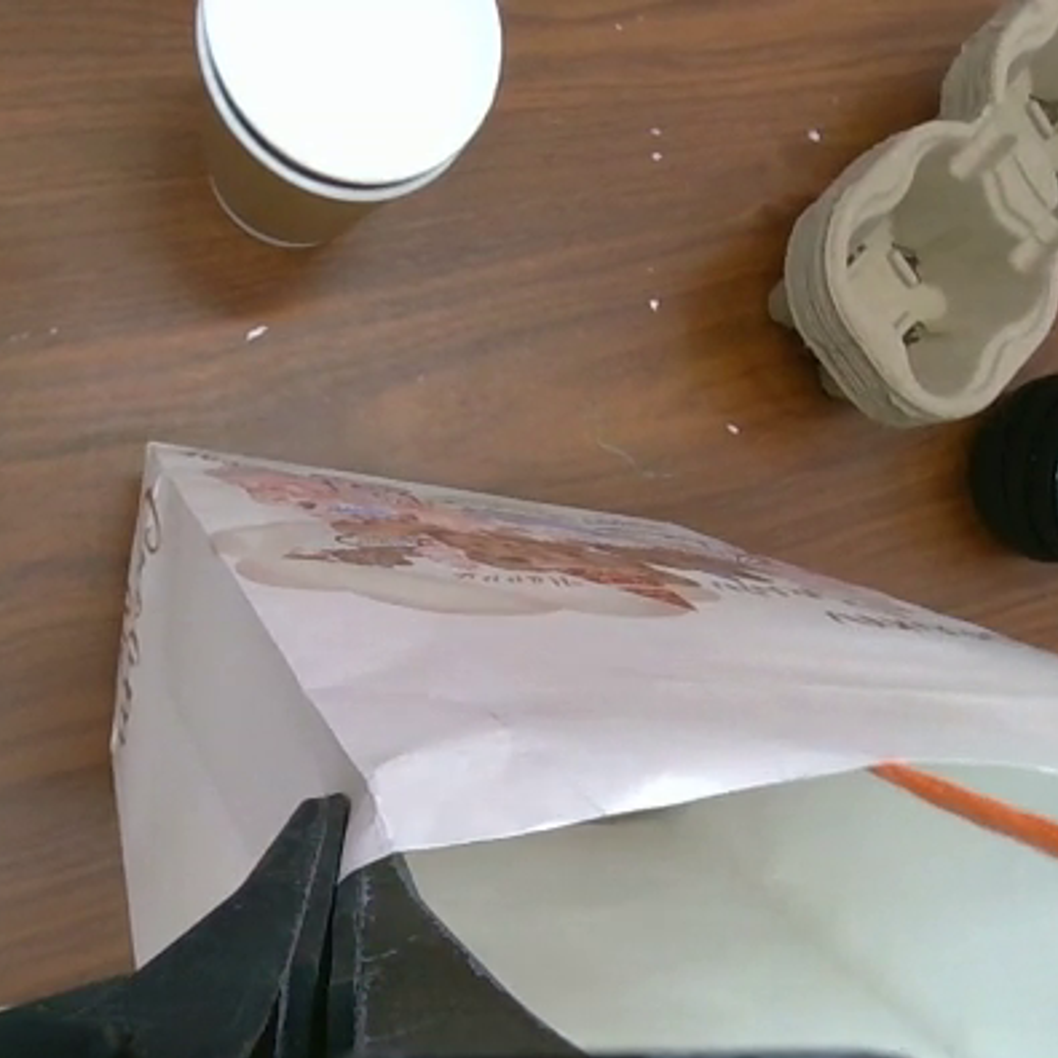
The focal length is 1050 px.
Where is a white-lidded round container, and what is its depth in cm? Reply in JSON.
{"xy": [346, 100], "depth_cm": 29.9}
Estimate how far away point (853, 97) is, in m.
0.478
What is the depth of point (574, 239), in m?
0.437
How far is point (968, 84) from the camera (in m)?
0.429
